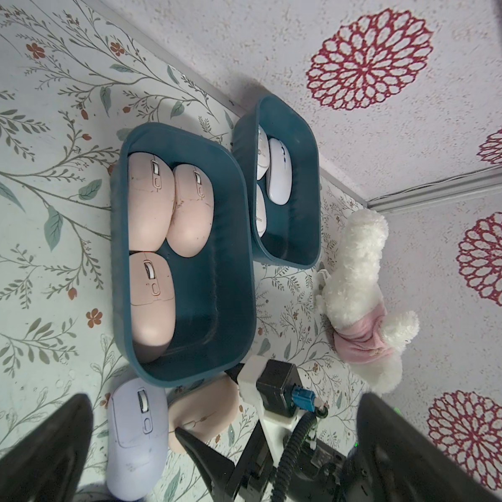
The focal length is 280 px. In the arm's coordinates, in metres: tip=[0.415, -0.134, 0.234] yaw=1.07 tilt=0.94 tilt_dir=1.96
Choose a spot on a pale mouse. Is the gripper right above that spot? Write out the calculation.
Pale mouse: at (193, 213)
Spot straight below the gripper: (69, 346)
Error right in the image ≈ 0.117 m
Error up in the image ≈ 0.143 m
Image right, in the arm's axes = (cos(yaw), sin(yaw)) = (cos(1.07), sin(1.07)) = (0.480, 0.877)
Image up, in the arm's axes = (-sin(yaw), cos(yaw)) = (-0.877, 0.480)
Move = error right · image right + error up · image up = 0.117 · (0.480, 0.877) + 0.143 · (-0.877, 0.480) = (-0.069, 0.171) m
Target = tip + move = (0.415, -0.134) + (-0.069, 0.171) = (0.346, 0.037) m
Distance to move = √((-0.069)² + 0.171²) = 0.184 m
Lined up (within 0.02 m)? 0.184 ≥ 0.02, so no
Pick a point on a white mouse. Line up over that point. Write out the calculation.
White mouse: at (280, 176)
Spot straight below the gripper: (69, 346)
Error right in the image ≈ 0.299 m
Error up in the image ≈ 0.247 m
Image right, in the arm's axes = (cos(yaw), sin(yaw)) = (cos(1.07), sin(1.07)) = (0.480, 0.877)
Image up, in the arm's axes = (-sin(yaw), cos(yaw)) = (-0.877, 0.480)
Move = error right · image right + error up · image up = 0.299 · (0.480, 0.877) + 0.247 · (-0.877, 0.480) = (-0.073, 0.381) m
Target = tip + move = (0.415, -0.134) + (-0.073, 0.381) = (0.342, 0.247) m
Distance to move = √((-0.073)² + 0.381²) = 0.388 m
Lined up already (within 0.02 m)? 0.388 ≥ 0.02, so no
